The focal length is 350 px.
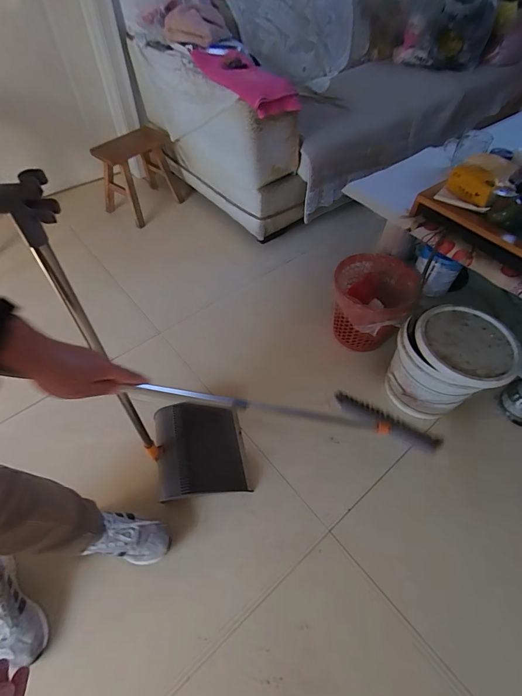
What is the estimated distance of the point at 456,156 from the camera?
3.071 feet

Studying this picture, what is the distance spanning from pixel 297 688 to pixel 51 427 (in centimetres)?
84.4

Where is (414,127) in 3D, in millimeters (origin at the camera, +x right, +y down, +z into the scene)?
(609, -873, 1398)

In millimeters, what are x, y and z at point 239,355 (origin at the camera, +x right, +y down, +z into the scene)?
(-75, 25, 1203)

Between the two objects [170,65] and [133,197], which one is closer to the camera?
[170,65]

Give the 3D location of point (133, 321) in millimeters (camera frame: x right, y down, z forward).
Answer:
(-473, -99, 1306)

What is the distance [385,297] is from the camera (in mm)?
1131

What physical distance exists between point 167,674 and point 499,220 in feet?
3.707

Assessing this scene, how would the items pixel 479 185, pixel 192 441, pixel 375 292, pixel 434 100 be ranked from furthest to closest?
pixel 434 100 → pixel 375 292 → pixel 192 441 → pixel 479 185

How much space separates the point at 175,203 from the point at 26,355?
1550 millimetres

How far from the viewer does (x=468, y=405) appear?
1.032m

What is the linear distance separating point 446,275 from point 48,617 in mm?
1269

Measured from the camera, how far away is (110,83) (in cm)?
166.8

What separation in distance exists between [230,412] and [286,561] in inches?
16.18

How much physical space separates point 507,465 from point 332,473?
1.500 ft

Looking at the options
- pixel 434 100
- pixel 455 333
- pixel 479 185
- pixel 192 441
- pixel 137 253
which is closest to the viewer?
pixel 479 185

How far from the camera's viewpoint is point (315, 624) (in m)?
0.743

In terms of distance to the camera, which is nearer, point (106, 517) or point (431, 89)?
point (106, 517)

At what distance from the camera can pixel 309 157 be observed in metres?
1.280

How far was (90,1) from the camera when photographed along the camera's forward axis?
1.491m

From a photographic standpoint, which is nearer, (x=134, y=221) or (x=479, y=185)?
(x=479, y=185)

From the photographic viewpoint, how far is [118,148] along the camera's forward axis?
1431 mm

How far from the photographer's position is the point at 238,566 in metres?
0.810
